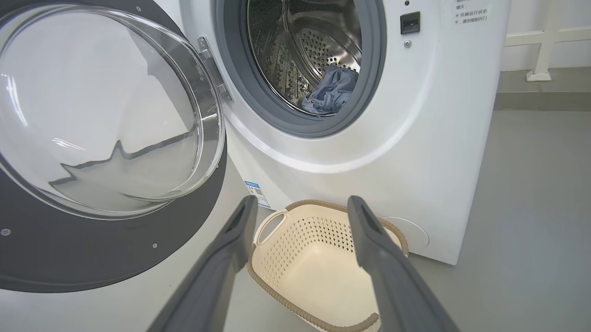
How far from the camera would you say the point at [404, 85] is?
29.6 centimeters
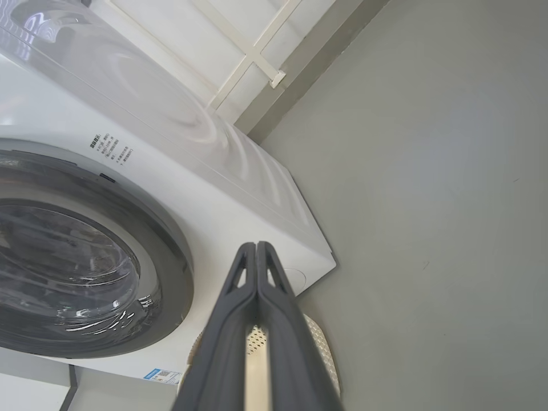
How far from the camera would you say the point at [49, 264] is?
43.5 centimeters
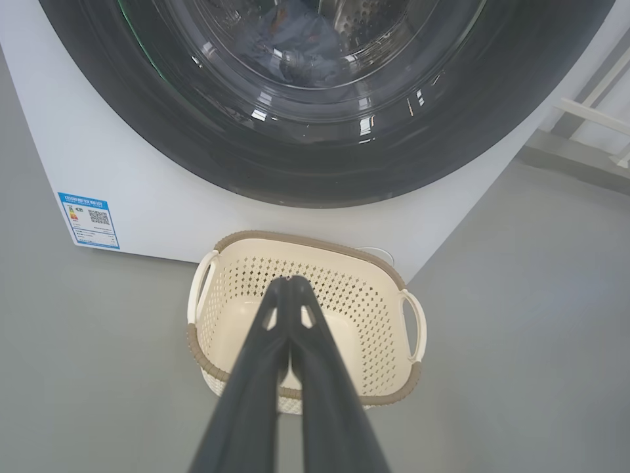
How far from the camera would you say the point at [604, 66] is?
104.6 centimeters
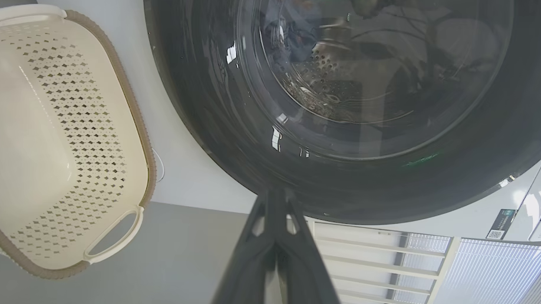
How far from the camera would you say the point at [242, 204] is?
50.2 centimeters
